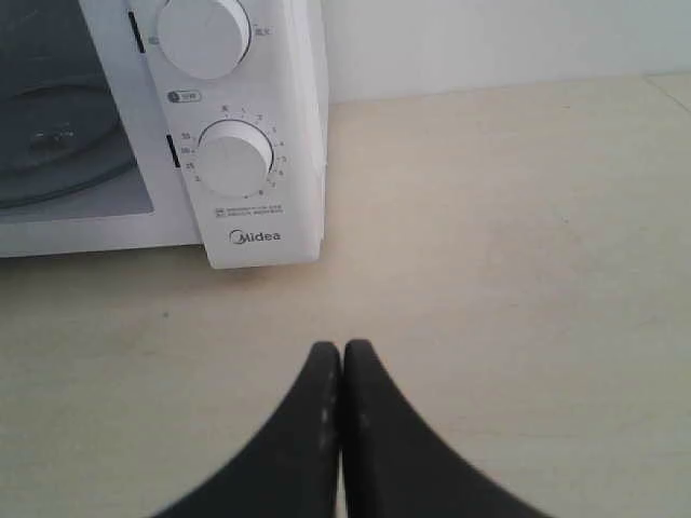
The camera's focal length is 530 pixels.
(1) Is it more than 20 cm from the camera to the dial panel? (Y/N)
Solution: Y
